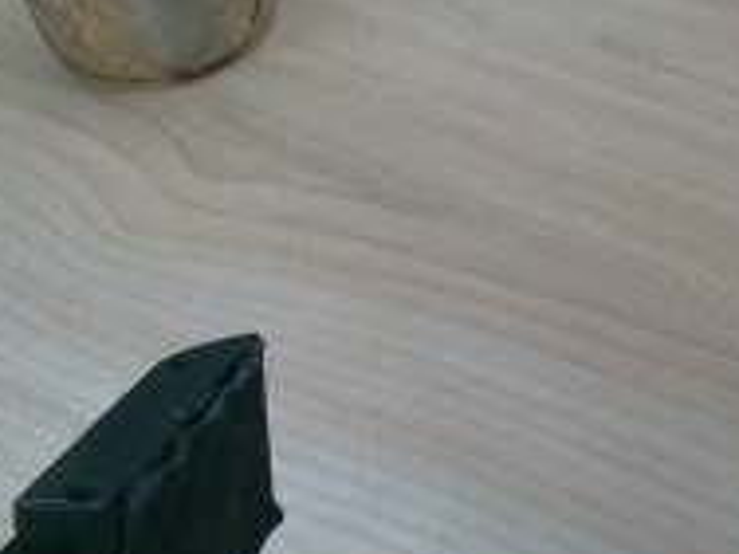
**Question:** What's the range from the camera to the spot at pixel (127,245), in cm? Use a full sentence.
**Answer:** Relative to the camera, the spot at pixel (127,245) sits at a depth of 22.8 centimetres.

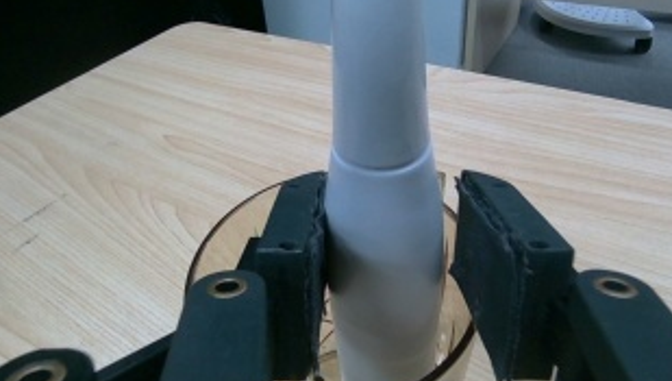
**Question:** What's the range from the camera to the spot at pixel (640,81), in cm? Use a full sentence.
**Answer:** Relative to the camera, the spot at pixel (640,81) sits at a depth of 135.0 centimetres.

